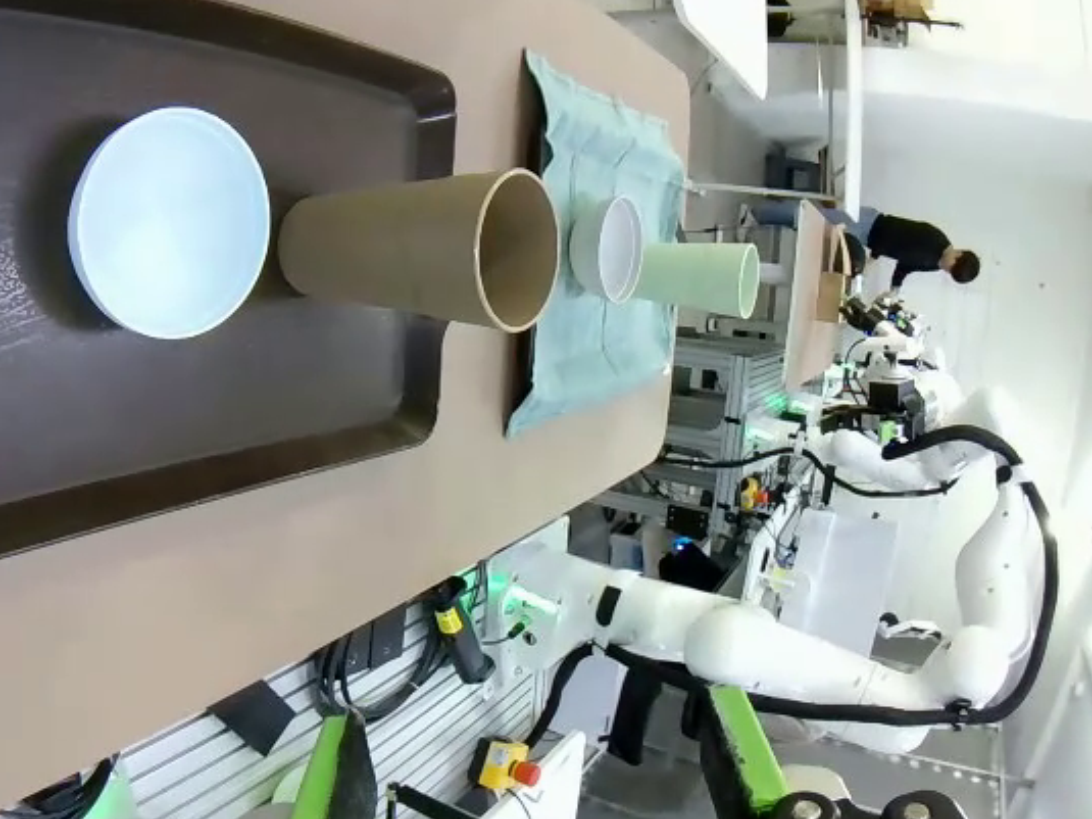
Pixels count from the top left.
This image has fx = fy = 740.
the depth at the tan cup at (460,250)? 35.4 centimeters
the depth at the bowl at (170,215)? 33.3 centimeters
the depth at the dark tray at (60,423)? 33.9 centimeters
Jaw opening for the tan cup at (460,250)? 7.1 centimeters
